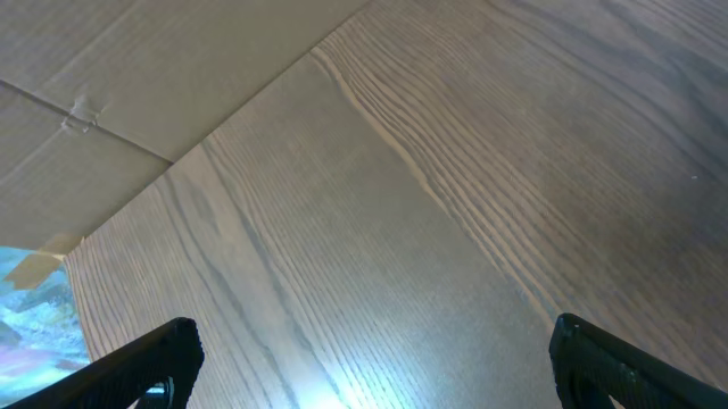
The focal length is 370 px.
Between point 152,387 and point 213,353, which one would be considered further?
point 213,353

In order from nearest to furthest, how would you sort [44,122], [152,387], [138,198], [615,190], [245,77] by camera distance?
[152,387], [615,190], [44,122], [245,77], [138,198]

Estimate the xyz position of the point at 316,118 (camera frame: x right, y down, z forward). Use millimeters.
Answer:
(-62, -107, 456)

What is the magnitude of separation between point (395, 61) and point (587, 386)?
1.413ft

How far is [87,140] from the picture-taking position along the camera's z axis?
422mm

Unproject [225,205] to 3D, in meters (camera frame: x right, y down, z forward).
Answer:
(-0.176, 0.000, 0.461)

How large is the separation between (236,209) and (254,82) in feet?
0.562

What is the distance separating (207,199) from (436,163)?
29.2 centimetres

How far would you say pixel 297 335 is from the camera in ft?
1.256

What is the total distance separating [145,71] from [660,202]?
0.524 meters

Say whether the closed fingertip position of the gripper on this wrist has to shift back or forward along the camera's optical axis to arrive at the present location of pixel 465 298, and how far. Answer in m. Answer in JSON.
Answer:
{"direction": "forward", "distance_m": 0.248}

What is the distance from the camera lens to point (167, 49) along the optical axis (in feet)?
1.300

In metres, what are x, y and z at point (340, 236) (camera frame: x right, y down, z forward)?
(-0.028, 0.034, 0.400)

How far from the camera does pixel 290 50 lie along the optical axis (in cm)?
47.9

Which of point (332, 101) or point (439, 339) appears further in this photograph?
point (332, 101)

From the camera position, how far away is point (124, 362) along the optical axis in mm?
68

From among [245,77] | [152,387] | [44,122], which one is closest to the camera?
[152,387]

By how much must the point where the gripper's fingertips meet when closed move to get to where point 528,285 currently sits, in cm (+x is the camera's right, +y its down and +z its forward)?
(14.6, 3.9, 23.5)

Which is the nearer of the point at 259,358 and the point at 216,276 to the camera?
the point at 259,358

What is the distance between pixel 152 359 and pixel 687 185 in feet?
1.323

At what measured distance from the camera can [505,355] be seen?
1.050 ft

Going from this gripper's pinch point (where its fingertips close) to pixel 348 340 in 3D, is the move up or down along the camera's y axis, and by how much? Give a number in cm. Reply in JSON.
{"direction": "down", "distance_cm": 10.0}

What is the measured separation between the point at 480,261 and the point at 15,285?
63.7 centimetres

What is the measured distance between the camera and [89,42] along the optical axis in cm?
35.2

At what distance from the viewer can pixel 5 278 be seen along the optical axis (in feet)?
1.659

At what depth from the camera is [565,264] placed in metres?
0.326

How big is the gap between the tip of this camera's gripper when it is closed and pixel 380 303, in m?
0.279
